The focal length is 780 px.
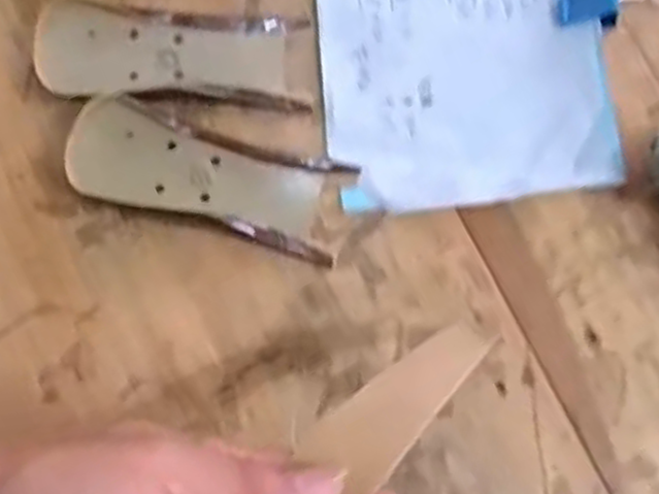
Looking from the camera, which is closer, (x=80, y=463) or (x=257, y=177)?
(x=80, y=463)

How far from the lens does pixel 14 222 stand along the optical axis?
348 millimetres

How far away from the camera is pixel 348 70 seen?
378 millimetres

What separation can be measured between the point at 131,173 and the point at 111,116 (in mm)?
27

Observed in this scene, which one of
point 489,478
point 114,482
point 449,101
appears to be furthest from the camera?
point 449,101

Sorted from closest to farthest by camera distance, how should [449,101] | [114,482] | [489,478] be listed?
[114,482] → [489,478] → [449,101]

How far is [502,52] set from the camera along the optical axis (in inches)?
15.28

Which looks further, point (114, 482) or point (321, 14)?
point (321, 14)

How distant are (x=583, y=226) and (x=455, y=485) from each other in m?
0.133

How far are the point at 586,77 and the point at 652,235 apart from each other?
3.17 inches

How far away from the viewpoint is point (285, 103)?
37.0 cm

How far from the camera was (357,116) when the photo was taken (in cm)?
37.4

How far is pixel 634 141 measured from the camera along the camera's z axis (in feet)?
1.265

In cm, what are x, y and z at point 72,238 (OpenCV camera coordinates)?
(-11.7, -0.4, 35.0)

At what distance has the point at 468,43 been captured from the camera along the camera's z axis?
389 millimetres

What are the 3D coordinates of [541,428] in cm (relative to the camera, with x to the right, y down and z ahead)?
(9.4, 8.0, 35.2)

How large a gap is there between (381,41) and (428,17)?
2.7cm

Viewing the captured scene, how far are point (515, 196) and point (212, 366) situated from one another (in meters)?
0.158

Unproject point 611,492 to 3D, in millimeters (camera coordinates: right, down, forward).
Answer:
(123, 107, 349)

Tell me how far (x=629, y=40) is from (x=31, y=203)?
0.973 ft

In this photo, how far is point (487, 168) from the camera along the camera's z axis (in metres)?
0.371

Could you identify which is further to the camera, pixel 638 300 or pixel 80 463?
pixel 638 300

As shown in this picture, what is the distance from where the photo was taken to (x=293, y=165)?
1.187 feet
